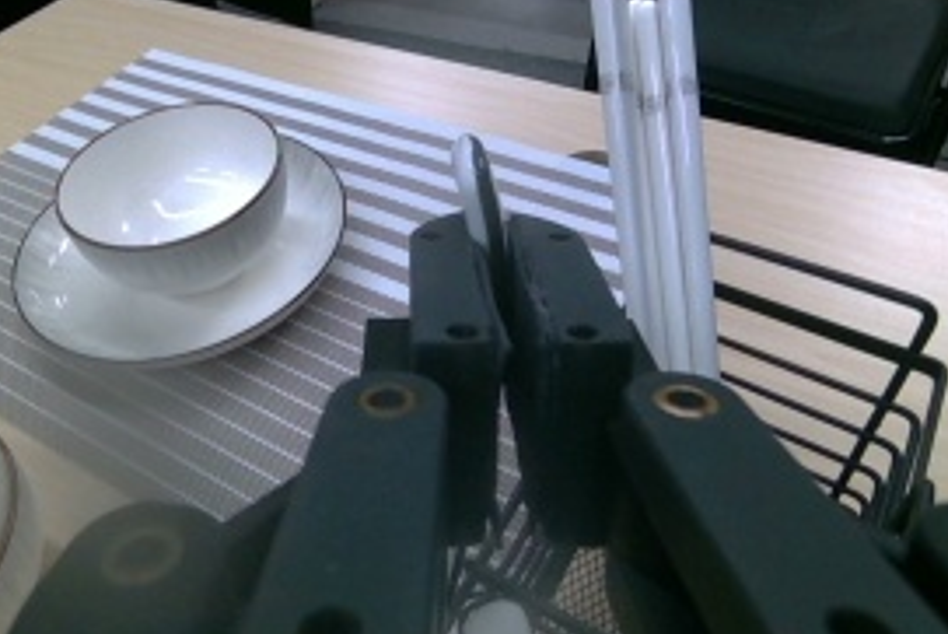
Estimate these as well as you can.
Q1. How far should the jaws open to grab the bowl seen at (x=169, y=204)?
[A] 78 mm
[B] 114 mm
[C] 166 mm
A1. B

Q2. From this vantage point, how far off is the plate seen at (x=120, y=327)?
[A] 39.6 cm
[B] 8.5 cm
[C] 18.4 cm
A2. A

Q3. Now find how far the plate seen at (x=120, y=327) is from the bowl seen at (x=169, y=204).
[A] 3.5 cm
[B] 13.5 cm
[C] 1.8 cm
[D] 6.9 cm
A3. D

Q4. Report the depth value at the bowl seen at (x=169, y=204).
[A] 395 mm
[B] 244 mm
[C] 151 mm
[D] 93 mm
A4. A

